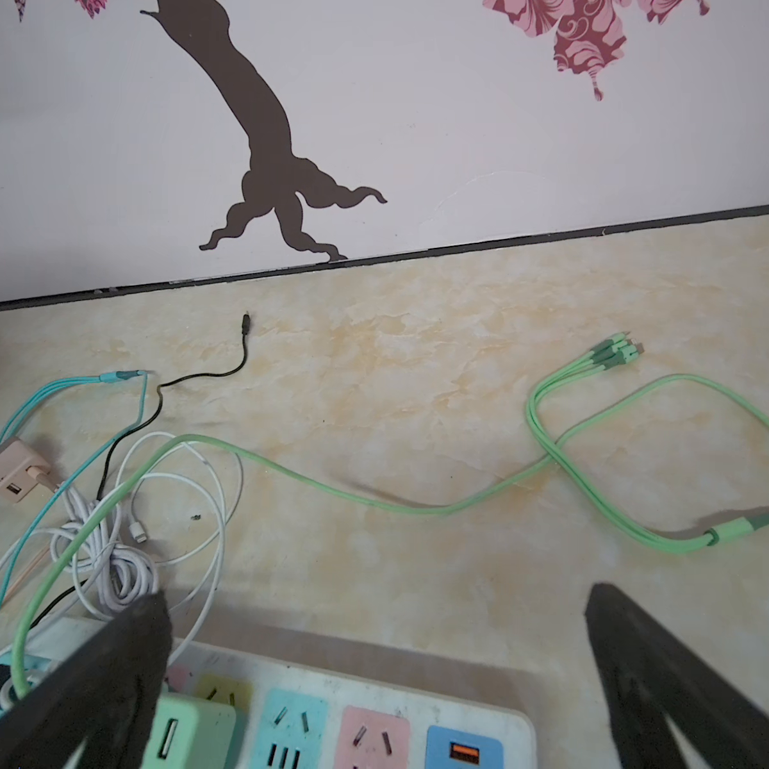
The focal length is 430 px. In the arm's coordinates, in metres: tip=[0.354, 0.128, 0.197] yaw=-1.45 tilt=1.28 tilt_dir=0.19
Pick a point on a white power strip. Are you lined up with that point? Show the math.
White power strip: at (503, 723)
Where the gripper would land if lowered straight down: (447, 733)
Offset right in the picture ~ 0.026 m
Offset up in the picture ~ 0.002 m
Picture right, in the arm's axes = (cos(yaw), sin(yaw)) = (cos(-1.45), sin(-1.45)) = (0.121, -0.993)
Picture up, in the arm's axes = (-sin(yaw), cos(yaw)) = (0.993, 0.121)
Move = offset right * picture right + offset up * picture up = 0.026 * (0.121, -0.993) + 0.002 * (0.993, 0.121) = (0.005, -0.026) m
Target = tip + move = (0.354, 0.128) + (0.005, -0.026) = (0.359, 0.102) m
Length of the move = sqrt(0.005**2 + (-0.026)**2) = 0.026 m
Lined up (within 0.02 m)? 0.026 >= 0.02, so no
